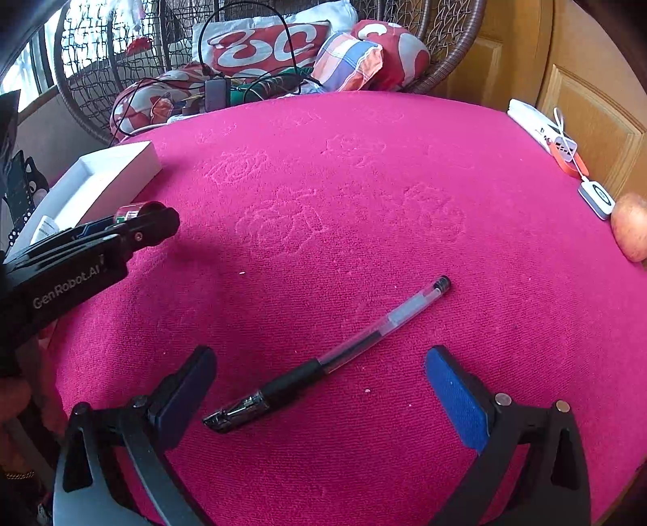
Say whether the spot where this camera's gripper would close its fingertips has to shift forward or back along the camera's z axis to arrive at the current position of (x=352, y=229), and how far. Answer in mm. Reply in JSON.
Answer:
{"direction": "forward", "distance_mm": 30}

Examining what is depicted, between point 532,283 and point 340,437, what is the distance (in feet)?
0.51

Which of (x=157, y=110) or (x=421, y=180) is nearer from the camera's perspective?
(x=421, y=180)

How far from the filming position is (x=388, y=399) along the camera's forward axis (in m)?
0.10

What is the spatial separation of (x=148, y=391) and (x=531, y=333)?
23.2 centimetres

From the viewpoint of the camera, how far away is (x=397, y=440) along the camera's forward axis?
0.09 metres

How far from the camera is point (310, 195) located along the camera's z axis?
18.1 centimetres

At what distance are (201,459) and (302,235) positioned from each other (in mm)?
146

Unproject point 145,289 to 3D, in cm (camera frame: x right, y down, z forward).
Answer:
(-12.5, 1.2, 14.5)

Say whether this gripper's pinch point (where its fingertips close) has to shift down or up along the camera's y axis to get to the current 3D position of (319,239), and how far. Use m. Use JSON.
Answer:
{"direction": "up", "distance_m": 0.057}

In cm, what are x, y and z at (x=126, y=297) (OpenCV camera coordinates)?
(-14.4, 1.8, 14.2)

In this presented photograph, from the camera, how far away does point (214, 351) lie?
121 mm

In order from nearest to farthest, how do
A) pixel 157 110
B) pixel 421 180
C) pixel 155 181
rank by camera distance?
pixel 421 180 < pixel 155 181 < pixel 157 110

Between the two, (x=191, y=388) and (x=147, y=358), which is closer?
(x=191, y=388)

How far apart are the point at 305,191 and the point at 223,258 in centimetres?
8.0

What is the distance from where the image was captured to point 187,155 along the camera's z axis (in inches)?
9.53

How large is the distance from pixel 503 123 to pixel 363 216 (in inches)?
14.32

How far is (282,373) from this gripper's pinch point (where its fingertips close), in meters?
0.03

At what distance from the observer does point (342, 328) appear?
0.12 meters

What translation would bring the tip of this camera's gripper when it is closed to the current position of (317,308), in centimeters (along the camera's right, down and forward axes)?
(-0.3, -1.8, 0.2)

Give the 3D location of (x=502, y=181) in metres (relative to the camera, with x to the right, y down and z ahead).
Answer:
(0.178, -0.089, 0.184)

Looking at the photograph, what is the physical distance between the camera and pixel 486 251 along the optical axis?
0.14 m

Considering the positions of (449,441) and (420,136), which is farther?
(420,136)

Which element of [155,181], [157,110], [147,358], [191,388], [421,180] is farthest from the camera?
[157,110]

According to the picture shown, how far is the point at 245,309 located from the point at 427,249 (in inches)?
4.54

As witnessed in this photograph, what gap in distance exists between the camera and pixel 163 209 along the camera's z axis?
131mm

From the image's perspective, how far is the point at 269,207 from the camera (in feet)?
0.58
